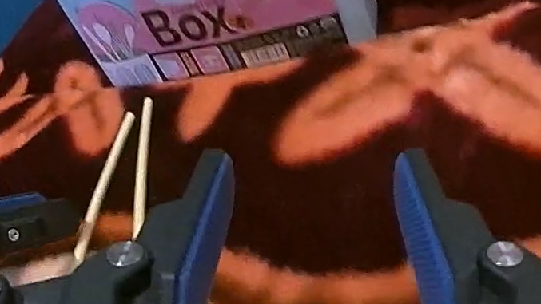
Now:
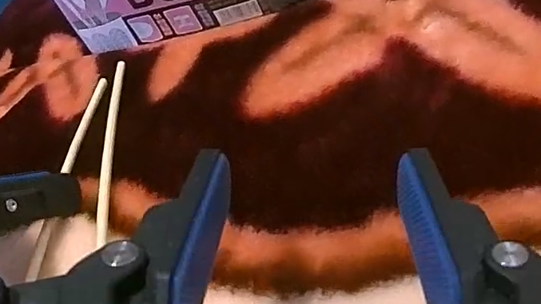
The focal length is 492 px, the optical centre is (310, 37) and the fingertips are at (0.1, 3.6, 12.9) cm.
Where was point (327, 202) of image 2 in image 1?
[363, 246]
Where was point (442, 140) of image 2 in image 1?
[470, 191]
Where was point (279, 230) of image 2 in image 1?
[317, 272]
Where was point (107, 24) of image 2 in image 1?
[132, 59]
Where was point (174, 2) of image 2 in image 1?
[202, 43]
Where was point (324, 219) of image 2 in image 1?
[361, 263]
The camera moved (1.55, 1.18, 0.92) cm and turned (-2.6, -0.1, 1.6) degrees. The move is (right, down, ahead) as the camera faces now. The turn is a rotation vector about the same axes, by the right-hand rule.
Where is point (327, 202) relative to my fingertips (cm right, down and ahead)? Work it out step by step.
Match in image 1: (363, 246)
Lens distortion: too large to triangulate
Estimated depth ≈ 15.7 cm
Right of the camera ≈ 0.5 cm
Down from the camera ≈ 5.5 cm
Offset = (right, down, depth) − fingertips = (0.5, 5.5, 15.7) − (0.1, 3.6, 12.9) = (0.4, 1.9, 2.8) cm
If I closed now, would that point be between the fingertips? no
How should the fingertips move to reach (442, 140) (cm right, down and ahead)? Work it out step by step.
Match in image 1: (470, 191)
Lens distortion: too large to triangulate
Estimated depth ≈ 15.9 cm
Right of the camera ≈ 4.4 cm
Down from the camera ≈ 3.4 cm
Offset = (right, down, depth) − fingertips = (4.4, 3.4, 15.9) − (0.1, 3.6, 12.9) = (4.3, -0.2, 3.0) cm
If I closed now, would that point be between the fingertips? no
